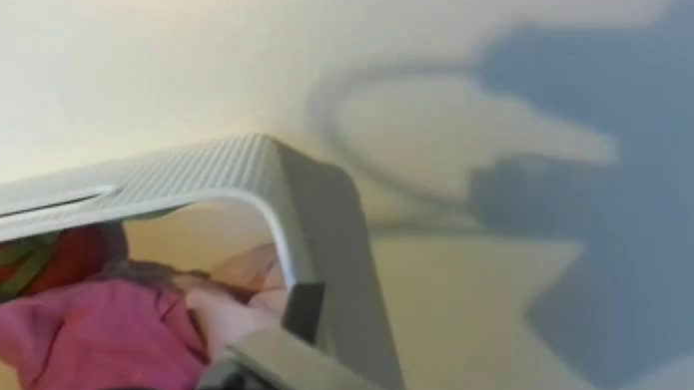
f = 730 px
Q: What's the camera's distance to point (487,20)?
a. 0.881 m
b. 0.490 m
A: b
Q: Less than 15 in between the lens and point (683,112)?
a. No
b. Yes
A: a
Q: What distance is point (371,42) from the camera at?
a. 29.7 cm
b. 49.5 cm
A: b
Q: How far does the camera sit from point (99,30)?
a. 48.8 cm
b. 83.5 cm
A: a
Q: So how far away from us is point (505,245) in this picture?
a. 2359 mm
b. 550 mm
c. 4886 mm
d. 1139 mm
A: b
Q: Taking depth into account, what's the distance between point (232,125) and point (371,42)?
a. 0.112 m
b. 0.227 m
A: a
